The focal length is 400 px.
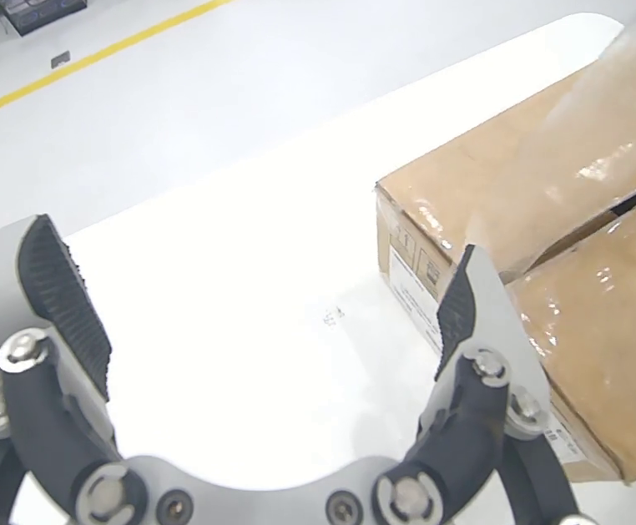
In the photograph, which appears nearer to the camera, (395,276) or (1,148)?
(395,276)

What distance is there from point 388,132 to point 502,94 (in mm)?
168

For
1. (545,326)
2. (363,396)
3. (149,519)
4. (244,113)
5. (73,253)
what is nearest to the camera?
(149,519)

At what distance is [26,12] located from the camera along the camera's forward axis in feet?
6.862

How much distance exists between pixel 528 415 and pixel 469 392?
15mm

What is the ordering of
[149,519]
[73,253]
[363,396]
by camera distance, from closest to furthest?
[149,519] → [363,396] → [73,253]

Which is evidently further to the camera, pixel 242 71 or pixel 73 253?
pixel 242 71

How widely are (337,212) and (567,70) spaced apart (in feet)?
1.289

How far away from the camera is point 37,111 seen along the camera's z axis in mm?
1746

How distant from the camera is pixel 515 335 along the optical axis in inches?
4.01

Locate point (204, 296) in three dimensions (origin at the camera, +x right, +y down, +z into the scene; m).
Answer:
(-0.140, 0.043, 0.484)

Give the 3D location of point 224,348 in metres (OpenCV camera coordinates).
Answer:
(-0.105, 0.098, 0.452)

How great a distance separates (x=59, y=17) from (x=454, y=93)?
2.776 metres

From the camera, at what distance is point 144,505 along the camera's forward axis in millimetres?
61

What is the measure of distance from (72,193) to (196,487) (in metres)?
1.721

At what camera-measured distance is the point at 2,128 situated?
5.621 feet

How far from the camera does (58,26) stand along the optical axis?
2133mm

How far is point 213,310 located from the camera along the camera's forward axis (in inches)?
18.68

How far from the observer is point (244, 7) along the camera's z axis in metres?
1.901

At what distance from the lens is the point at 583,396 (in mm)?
244

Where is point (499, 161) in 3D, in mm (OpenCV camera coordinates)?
(138, -77, 316)

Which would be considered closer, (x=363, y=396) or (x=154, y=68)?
(x=363, y=396)

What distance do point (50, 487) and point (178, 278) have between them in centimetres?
45.6
